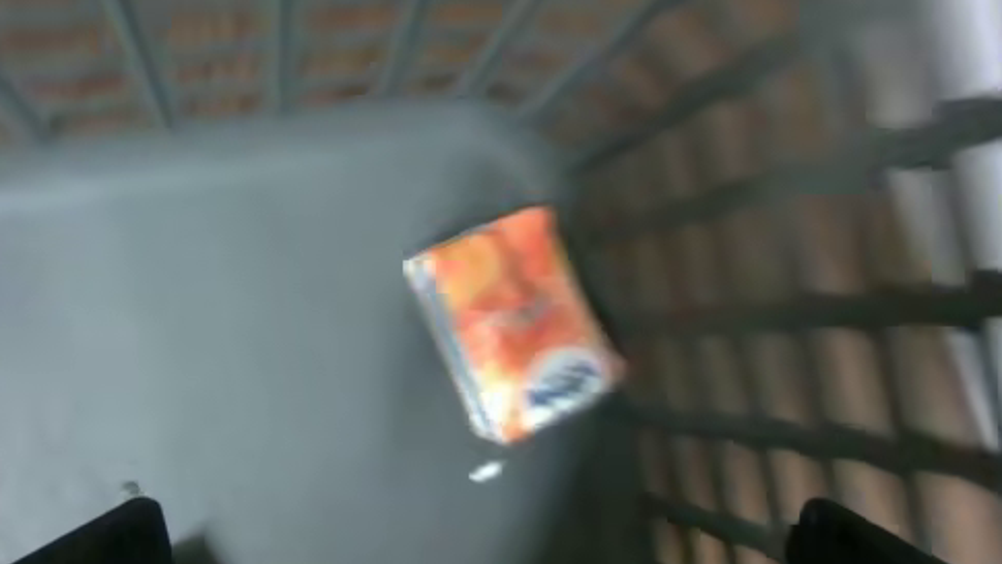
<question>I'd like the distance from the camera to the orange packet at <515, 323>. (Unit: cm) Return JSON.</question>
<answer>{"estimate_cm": 23.5}</answer>
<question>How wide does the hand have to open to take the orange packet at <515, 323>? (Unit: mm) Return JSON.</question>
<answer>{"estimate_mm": 57}</answer>
